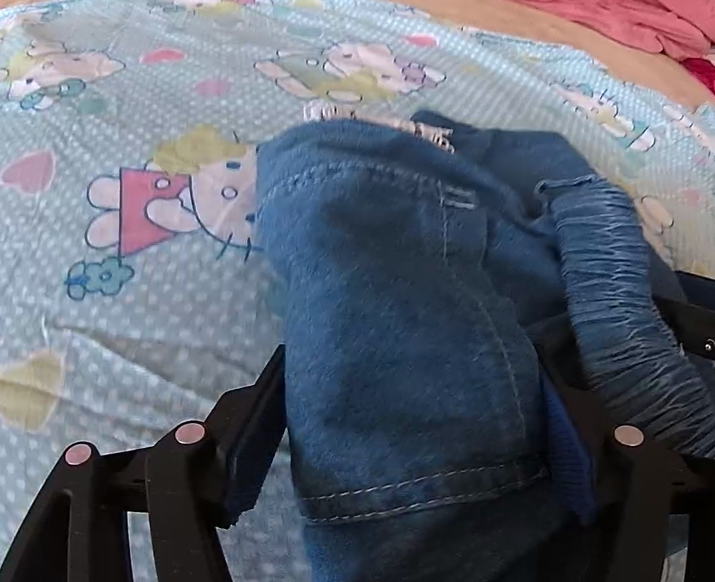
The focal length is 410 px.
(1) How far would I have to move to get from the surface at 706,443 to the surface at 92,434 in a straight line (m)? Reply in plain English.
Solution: Close to 0.179 m.
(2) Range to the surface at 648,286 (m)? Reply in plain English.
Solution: The surface at 648,286 sits about 0.105 m away.
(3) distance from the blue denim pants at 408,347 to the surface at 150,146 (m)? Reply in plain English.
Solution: It comes to 0.169 m.
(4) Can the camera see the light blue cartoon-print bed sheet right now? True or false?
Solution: true
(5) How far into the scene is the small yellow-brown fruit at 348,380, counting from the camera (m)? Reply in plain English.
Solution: No small yellow-brown fruit in view, so I can't say.
